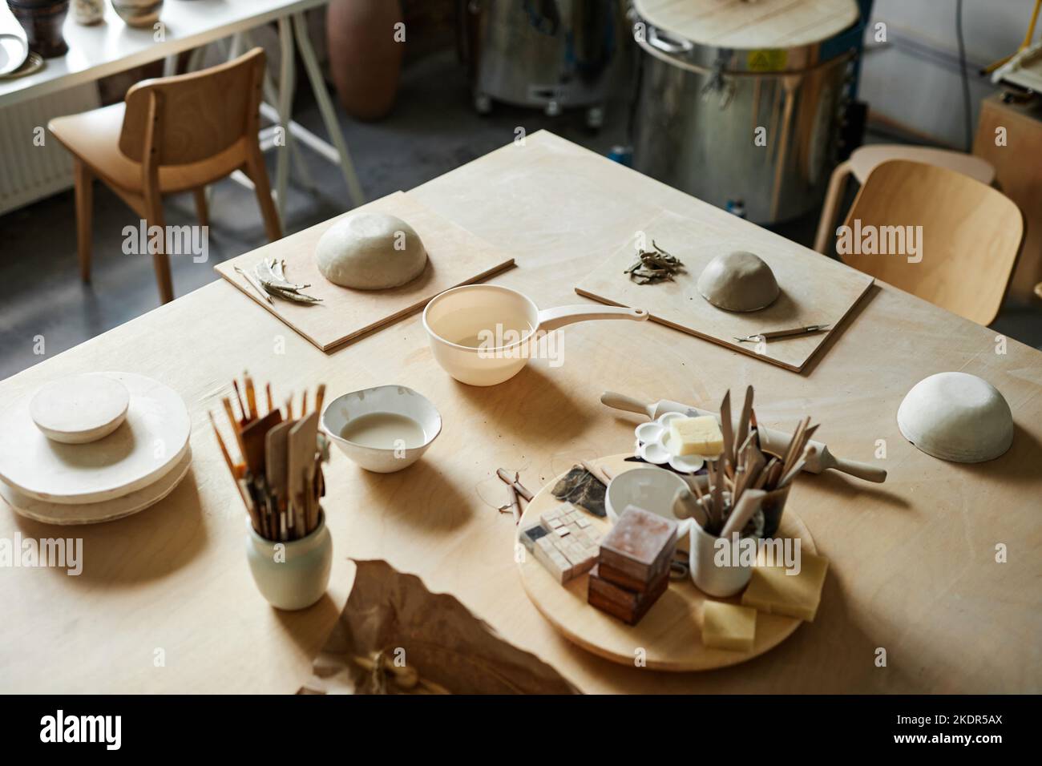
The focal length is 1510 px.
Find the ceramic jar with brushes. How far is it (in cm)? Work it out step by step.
Pixel: (280, 493)
Opposite edges: (247, 374), (299, 607)
Span in the image = √((299 − 247)² + (607 − 374)²) = 239 px
Physical span ≈ 28.7 cm
Distance = focal length × physical span ÷ span in the image = 1510 × 28.7 ÷ 239 = 181.3 cm
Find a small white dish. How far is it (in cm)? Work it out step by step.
Pixel: (382, 430)
Opposite edges: (322, 425), (441, 429)
Span in the image = √((441 − 322)² + (429 − 425)²) = 119 px
Physical span ≈ 16.5 cm
Distance = focal length × physical span ÷ span in the image = 1510 × 16.5 ÷ 119 = 209.4 cm
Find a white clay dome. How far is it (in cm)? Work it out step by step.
Pixel: (370, 252)
Opposite edges: (315, 252), (426, 252)
Span in the image = 426 − 315 = 111 px
Physical span ≈ 17.4 cm
Distance = focal length × physical span ÷ span in the image = 1510 × 17.4 ÷ 111 = 236.7 cm
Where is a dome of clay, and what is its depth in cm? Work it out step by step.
Pixel: (957, 418)
Opposite edges: (900, 405), (1011, 430)
Span in the image = √((1011 − 900)² + (430 − 405)²) = 114 px
Physical span ≈ 16.0 cm
Distance = focal length × physical span ÷ span in the image = 1510 × 16.0 ÷ 114 = 211.9 cm
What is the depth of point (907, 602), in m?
1.93
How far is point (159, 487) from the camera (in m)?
2.01
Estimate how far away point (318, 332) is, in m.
2.28
